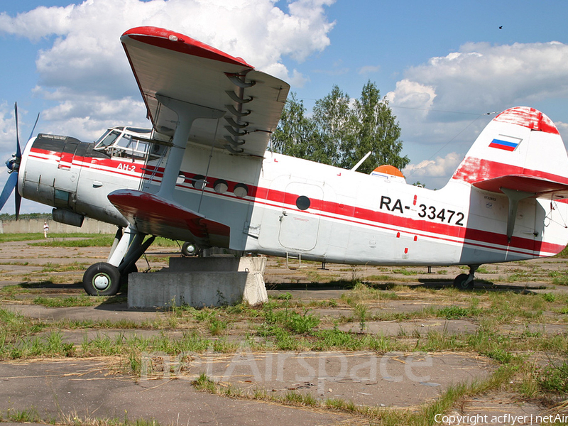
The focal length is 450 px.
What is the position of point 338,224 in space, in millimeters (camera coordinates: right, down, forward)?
(1244, 251, 10221)

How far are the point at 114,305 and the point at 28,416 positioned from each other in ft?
16.7

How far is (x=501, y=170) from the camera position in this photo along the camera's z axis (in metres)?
11.1

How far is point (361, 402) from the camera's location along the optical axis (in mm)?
3419

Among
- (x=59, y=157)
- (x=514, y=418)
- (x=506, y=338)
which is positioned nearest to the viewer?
(x=514, y=418)

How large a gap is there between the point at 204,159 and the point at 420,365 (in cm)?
681

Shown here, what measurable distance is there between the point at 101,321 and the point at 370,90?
4067cm

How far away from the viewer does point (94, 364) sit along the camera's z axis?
4.25 m

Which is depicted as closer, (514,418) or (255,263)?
(514,418)

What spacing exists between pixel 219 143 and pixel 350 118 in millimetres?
34860

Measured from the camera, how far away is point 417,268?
1763 centimetres

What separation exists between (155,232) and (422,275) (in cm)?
917

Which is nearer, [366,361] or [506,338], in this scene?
[366,361]

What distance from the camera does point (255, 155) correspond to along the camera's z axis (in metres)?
9.98

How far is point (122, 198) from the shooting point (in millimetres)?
6777

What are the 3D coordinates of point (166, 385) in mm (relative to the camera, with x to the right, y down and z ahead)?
(-969, 1424, 3682)

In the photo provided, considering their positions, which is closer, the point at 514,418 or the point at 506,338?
the point at 514,418

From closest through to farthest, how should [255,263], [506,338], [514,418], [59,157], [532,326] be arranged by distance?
[514,418] < [506,338] < [532,326] < [59,157] < [255,263]

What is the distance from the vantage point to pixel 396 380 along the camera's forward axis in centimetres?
394

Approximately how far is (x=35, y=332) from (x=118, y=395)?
9.25ft

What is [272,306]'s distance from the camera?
7.35 m

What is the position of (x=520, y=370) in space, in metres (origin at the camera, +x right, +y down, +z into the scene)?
(2.19, 1.46, 4.11)

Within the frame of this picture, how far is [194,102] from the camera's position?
7765 mm
